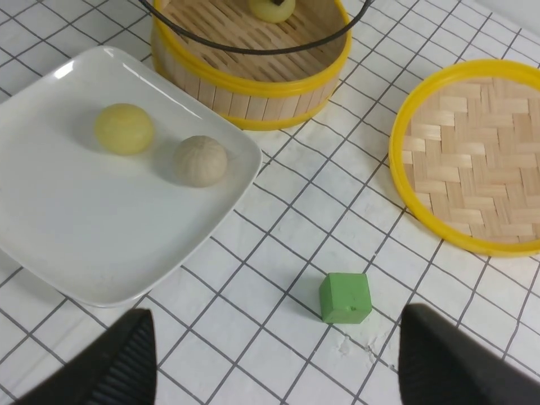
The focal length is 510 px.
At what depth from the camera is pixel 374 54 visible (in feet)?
2.182

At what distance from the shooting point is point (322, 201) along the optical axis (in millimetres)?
517

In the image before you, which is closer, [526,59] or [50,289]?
[50,289]

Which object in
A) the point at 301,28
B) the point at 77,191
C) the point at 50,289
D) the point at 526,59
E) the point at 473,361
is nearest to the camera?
the point at 473,361

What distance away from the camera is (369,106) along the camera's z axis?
61.0 centimetres

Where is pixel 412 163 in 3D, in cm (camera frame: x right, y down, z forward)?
(15.0, -4.1, 55.0)

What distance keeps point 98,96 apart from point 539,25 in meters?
0.629

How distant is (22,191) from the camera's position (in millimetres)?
450

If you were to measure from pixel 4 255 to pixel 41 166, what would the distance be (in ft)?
0.302

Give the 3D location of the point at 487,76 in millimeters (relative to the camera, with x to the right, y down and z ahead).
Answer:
(236, -137, 574)

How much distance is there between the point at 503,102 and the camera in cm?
57.3

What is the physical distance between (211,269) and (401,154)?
23.8 centimetres

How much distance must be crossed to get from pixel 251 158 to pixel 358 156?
12.7 centimetres

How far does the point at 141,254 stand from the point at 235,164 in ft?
0.433

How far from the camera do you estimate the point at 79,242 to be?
0.434 m

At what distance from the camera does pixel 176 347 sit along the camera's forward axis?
407 mm

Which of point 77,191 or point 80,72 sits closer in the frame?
point 77,191

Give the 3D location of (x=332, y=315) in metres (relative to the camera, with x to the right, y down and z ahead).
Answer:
(0.052, 0.094, 0.430)

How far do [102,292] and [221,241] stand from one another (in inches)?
4.53

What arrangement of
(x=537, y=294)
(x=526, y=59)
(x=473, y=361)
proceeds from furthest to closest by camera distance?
1. (x=526, y=59)
2. (x=537, y=294)
3. (x=473, y=361)

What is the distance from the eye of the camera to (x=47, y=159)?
47.3 cm

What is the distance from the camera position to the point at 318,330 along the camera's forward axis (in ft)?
1.447

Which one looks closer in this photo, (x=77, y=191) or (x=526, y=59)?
(x=77, y=191)
